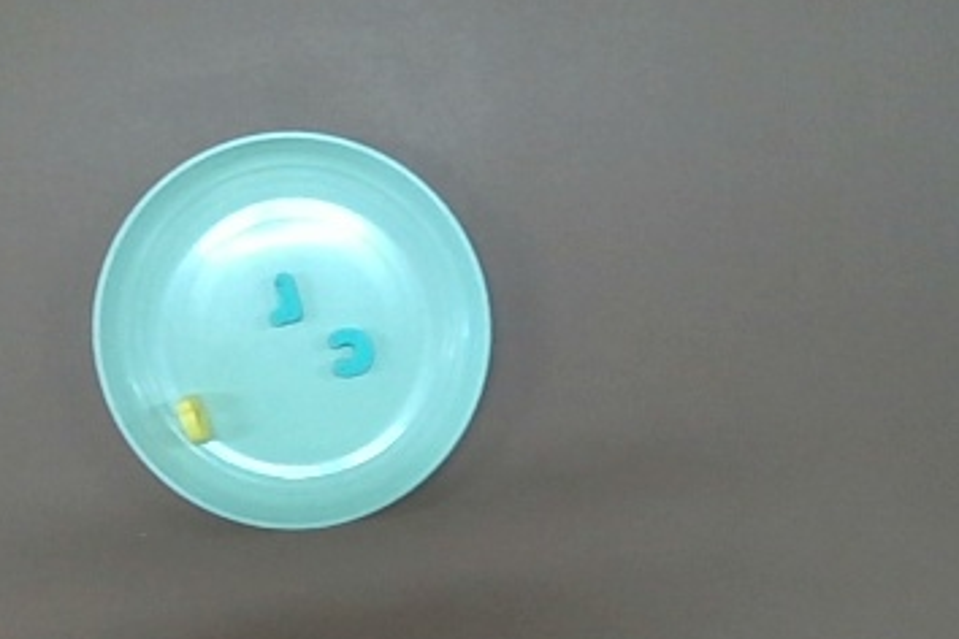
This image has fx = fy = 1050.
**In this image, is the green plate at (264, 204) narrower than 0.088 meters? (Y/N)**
N

